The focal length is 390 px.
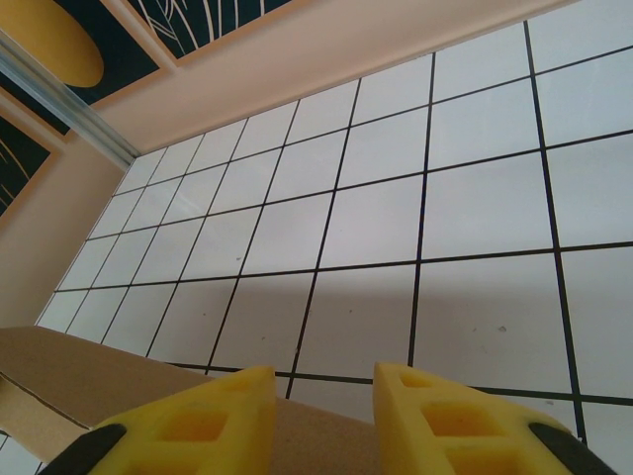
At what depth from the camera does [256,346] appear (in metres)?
0.36

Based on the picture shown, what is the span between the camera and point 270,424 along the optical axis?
8.6cm

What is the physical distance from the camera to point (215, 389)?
0.254 ft

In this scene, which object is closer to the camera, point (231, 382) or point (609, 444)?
point (231, 382)

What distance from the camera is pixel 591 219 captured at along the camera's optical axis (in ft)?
0.90

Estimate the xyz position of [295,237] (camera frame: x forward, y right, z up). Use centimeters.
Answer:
(41.9, -2.2, 0.5)

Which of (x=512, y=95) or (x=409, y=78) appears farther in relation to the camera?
(x=409, y=78)

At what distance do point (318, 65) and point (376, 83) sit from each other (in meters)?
0.11

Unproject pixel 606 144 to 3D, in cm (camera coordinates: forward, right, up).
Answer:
(29.8, 22.4, 7.5)

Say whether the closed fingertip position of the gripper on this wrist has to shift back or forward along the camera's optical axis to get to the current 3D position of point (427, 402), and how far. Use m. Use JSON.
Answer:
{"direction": "back", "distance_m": 0.023}

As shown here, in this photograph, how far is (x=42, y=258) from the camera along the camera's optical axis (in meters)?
0.67

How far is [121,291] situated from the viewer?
0.53 meters

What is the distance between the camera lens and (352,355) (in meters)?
0.31

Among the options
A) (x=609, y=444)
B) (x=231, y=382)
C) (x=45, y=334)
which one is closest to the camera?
(x=231, y=382)

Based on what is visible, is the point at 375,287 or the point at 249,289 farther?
the point at 249,289

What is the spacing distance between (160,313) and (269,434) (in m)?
0.42

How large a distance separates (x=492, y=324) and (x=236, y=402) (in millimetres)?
241

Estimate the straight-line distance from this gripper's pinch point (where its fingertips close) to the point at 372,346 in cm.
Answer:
22.0

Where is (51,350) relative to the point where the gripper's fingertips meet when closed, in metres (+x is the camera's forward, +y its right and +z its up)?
(0.114, -0.144, -0.024)

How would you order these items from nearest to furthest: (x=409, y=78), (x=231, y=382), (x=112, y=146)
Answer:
(x=231, y=382) → (x=409, y=78) → (x=112, y=146)

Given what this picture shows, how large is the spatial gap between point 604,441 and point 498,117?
277 millimetres

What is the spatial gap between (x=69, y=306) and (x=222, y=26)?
0.47m

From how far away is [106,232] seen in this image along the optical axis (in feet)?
2.17

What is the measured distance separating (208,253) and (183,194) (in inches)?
6.43

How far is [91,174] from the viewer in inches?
30.36

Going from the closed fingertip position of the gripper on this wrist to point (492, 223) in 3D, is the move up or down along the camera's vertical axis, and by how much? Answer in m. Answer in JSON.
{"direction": "up", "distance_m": 0.049}

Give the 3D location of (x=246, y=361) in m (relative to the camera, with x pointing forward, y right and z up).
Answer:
(0.357, -0.064, -0.110)
